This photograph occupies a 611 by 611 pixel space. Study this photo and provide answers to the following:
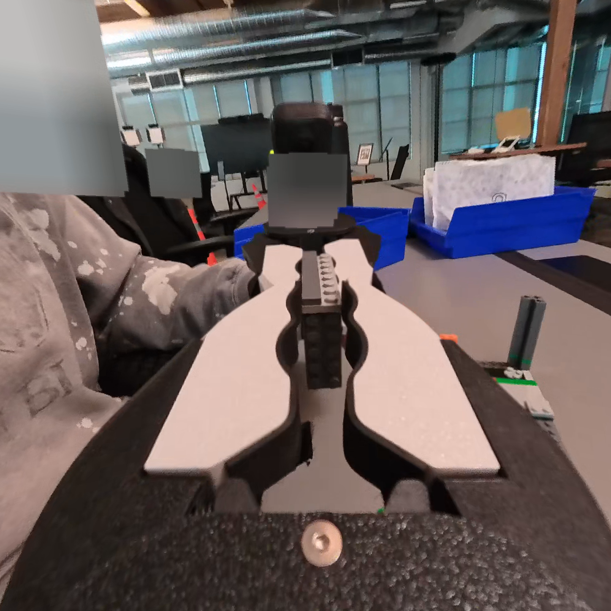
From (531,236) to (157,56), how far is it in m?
6.213

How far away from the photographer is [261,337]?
9.6 centimetres

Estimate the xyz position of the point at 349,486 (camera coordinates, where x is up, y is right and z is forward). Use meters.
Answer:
(-0.122, 0.031, 0.229)

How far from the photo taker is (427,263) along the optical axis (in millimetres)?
651

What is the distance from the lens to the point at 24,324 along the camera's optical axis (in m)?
0.258

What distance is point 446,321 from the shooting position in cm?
42.6

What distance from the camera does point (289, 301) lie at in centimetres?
11.3

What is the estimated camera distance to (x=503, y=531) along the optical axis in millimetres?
53

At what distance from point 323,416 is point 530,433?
24.1cm

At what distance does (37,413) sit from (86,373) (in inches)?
3.21

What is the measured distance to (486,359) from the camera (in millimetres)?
339

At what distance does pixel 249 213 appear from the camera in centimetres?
142.9

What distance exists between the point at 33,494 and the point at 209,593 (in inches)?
10.47

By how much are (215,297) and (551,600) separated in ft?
1.123

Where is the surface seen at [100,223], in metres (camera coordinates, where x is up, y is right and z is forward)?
(0.093, -0.231, 0.400)

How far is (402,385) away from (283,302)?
1.90 inches

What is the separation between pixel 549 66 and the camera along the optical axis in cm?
357.7

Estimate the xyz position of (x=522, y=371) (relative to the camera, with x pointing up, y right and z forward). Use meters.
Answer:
(-0.061, 0.201, 0.304)
